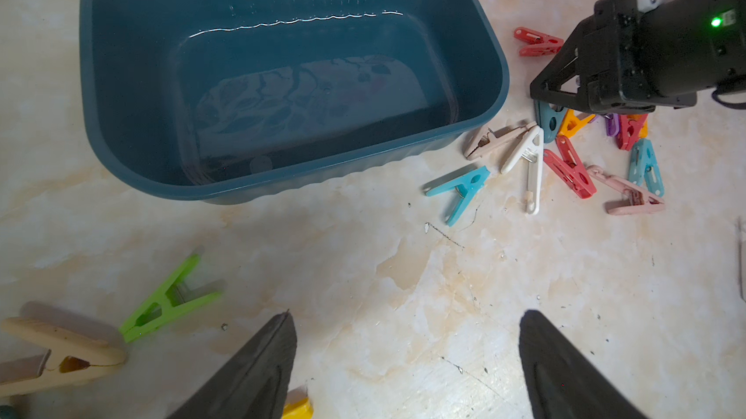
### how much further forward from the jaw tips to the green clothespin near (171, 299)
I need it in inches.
Still 2.3in.

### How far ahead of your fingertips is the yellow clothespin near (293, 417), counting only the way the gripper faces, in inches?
The yellow clothespin near (293, 417) is 0.9in ahead.

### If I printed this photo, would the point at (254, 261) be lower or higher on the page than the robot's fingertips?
The point at (254, 261) is higher in the photo.

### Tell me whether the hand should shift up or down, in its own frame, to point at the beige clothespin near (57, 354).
It's down in the gripper's frame.

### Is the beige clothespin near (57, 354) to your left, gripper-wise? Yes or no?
yes

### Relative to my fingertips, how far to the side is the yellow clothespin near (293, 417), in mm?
About 59mm left.

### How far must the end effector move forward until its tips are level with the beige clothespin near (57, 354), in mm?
Approx. 30mm.

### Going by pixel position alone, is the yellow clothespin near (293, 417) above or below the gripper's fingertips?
In the 2D image, the yellow clothespin near (293, 417) is below the gripper's fingertips.

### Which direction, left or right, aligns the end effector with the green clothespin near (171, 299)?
That's left.

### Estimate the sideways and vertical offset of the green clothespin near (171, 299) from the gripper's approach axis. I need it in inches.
Shift 5.3in left and 2.1in down.

